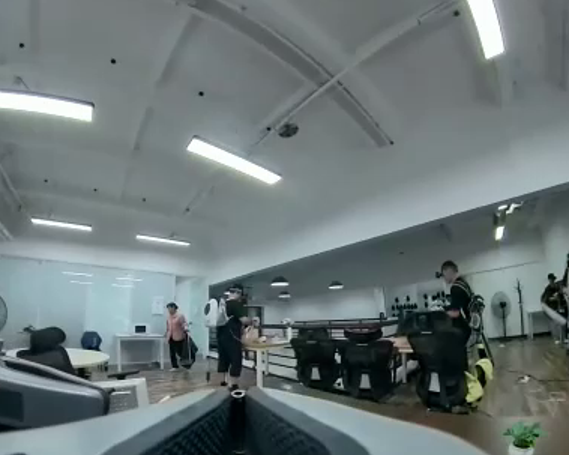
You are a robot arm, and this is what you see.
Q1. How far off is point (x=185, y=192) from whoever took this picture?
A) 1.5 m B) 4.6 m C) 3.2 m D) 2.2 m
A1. B

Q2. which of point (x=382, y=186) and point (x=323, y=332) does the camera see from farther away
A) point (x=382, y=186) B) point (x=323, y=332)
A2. A

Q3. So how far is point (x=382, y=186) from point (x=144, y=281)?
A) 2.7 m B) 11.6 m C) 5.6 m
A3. C

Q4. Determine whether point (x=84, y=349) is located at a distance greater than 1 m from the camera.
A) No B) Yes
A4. B

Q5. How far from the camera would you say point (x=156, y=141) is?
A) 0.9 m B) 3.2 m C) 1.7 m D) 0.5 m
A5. B

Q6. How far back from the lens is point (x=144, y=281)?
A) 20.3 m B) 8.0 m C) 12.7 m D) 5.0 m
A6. D

